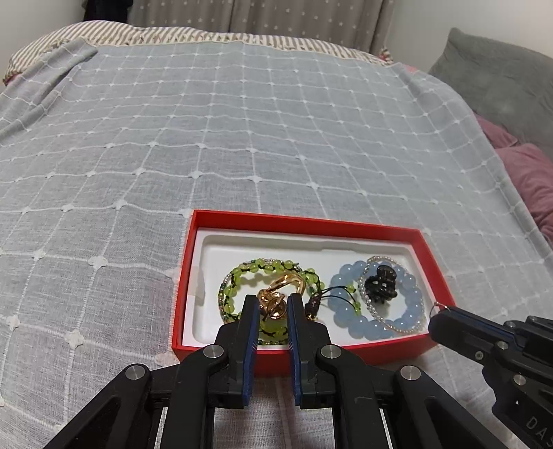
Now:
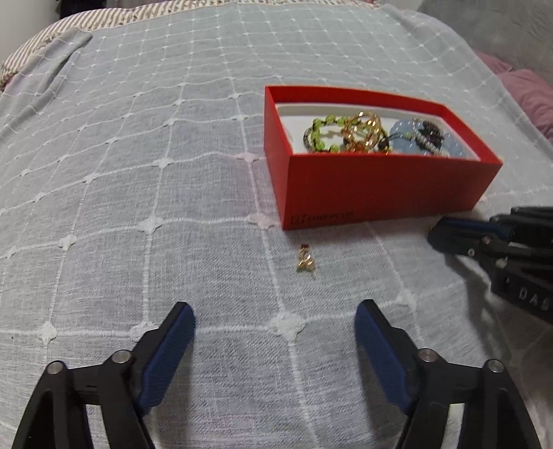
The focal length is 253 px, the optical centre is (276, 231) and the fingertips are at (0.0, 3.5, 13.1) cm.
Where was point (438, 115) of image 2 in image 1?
[407, 243]
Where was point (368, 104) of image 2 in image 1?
[319, 233]
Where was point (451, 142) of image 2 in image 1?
[411, 286]
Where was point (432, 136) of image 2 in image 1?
[383, 287]
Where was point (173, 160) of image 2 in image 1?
[107, 262]
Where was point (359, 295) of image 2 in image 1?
out of view
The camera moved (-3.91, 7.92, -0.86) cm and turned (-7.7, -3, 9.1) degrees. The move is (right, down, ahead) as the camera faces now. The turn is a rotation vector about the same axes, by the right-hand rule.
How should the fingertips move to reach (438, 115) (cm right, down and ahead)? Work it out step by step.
Match in image 1: (407, 243)
Lens distortion: too large to triangulate
Estimated depth: about 18.7 cm
Right of the camera: about 15.6 cm
Down from the camera: about -11.1 cm
Offset = (right, down, depth) - fingertips = (15.6, -11.1, 18.7) - (0.0, 3.5, 13.1) = (15.6, -14.6, 5.6) cm
Between the fingers? no
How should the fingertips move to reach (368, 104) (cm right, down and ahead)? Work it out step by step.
Match in image 1: (319, 233)
Lens distortion: too large to triangulate
Estimated depth: about 18.0 cm
Right of the camera: about 7.6 cm
Down from the camera: about -10.5 cm
Offset = (right, down, depth) - fingertips = (7.6, -10.5, 18.0) - (0.0, 3.5, 13.1) = (7.6, -14.0, 4.9) cm
Between the fingers? no
